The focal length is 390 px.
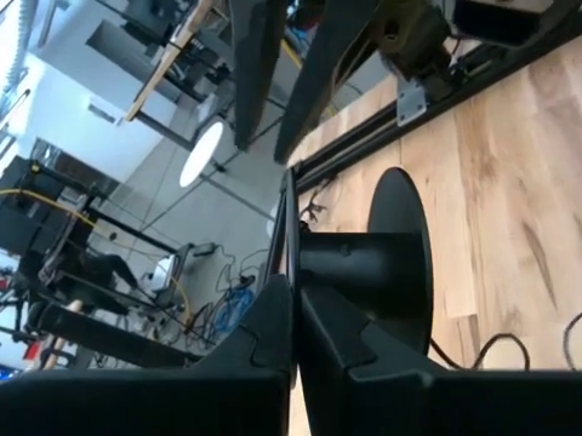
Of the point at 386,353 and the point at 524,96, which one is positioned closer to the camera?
the point at 386,353

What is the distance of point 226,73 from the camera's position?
3.39 m

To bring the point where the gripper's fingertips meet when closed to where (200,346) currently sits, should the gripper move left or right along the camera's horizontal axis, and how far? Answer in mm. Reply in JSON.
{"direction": "left", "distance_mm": 559}

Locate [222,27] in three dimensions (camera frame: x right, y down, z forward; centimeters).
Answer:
(-51.8, -143.1, 291.4)

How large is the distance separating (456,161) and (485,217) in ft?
0.34

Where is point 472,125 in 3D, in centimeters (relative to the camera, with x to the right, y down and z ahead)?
(24.5, -12.6, 55.4)

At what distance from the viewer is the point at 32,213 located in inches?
91.81

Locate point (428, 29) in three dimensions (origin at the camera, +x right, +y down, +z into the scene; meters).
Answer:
(0.184, -0.254, 0.544)

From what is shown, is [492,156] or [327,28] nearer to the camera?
[327,28]

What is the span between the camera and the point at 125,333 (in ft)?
5.93

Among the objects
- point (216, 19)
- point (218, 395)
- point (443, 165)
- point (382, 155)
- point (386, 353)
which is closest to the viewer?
point (218, 395)

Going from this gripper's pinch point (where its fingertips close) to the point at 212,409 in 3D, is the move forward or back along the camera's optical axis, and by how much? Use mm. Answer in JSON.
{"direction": "back", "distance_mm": 76}

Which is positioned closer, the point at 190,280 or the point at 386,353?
the point at 386,353

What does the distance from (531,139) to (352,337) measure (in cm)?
49.7

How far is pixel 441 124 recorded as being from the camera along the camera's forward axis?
23.62 inches

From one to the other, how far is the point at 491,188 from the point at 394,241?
1.344 ft

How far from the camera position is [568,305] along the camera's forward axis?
14.31 inches

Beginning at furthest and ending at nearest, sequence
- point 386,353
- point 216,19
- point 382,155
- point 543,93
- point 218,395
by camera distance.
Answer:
point 216,19 → point 382,155 → point 543,93 → point 386,353 → point 218,395

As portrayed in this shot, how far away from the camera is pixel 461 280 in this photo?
45.3 centimetres

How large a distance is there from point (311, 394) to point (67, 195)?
2.83 meters

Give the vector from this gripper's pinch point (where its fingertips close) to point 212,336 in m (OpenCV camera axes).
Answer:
(-0.472, 0.687, 2.199)

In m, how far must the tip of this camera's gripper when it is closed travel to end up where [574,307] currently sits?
0.35

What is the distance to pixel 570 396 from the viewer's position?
0.04 m

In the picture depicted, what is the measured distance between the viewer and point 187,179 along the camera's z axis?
1.98m

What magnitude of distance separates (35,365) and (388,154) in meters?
2.35

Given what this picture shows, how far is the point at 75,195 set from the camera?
251.9 centimetres

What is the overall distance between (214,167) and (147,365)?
7.300 feet
